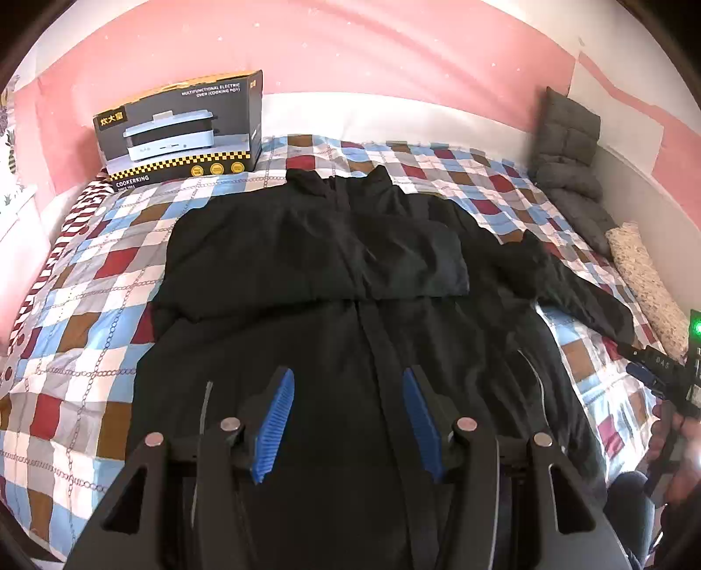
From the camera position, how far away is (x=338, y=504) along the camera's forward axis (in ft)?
0.518

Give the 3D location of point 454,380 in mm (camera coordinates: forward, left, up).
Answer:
(245, -108, -80)

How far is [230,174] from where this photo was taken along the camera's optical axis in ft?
1.759

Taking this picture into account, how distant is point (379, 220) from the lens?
370 mm

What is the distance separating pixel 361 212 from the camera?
0.428 m

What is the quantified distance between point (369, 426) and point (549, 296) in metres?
0.342

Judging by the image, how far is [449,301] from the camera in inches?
12.98

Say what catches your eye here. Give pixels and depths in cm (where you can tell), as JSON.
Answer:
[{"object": "black cooker box", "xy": [184, 127], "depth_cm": 43.1}, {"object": "checkered bedspread", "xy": [88, 298]}, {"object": "speckled pillow", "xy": [649, 281]}, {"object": "large black jacket", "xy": [351, 281], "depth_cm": 29.8}]

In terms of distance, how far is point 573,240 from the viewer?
22.83 inches

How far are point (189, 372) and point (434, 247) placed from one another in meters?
0.321

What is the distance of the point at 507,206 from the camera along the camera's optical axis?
62.8 cm

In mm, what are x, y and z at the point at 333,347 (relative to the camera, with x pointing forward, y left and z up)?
(251, 12, -44)

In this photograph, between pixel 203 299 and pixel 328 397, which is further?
pixel 203 299

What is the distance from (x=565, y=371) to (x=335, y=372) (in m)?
0.306

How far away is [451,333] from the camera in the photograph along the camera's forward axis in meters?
0.293

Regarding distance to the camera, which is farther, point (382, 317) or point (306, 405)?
point (382, 317)

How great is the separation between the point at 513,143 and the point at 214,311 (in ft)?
3.597

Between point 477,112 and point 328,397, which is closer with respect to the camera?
point 328,397
